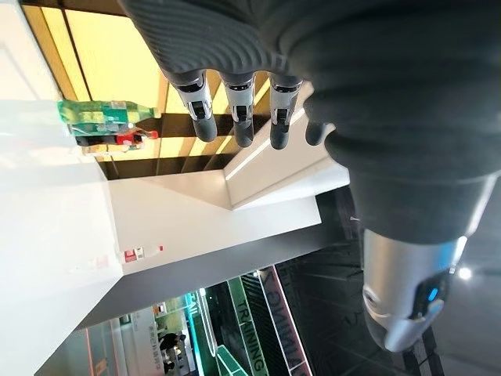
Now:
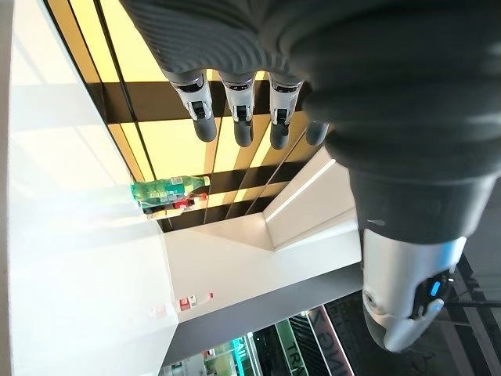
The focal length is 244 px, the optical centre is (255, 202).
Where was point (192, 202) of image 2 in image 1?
[138, 139]
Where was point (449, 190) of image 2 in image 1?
on the gripper
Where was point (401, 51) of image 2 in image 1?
on the gripper
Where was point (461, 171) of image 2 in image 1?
on the gripper
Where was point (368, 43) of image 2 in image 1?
on the gripper
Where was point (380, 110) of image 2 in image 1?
on the gripper
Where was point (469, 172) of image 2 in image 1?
on the gripper
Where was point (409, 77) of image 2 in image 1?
on the gripper
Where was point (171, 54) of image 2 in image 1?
on the gripper
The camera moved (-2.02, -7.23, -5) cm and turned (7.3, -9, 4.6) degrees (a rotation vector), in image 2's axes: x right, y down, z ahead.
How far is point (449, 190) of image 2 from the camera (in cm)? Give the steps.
Same point in image 1: it moves with the camera, so can't triangulate
Estimated depth ≈ 5.9 cm
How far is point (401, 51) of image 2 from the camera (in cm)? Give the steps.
Same point in image 1: it moves with the camera, so can't triangulate
Estimated depth ≈ 4.7 cm
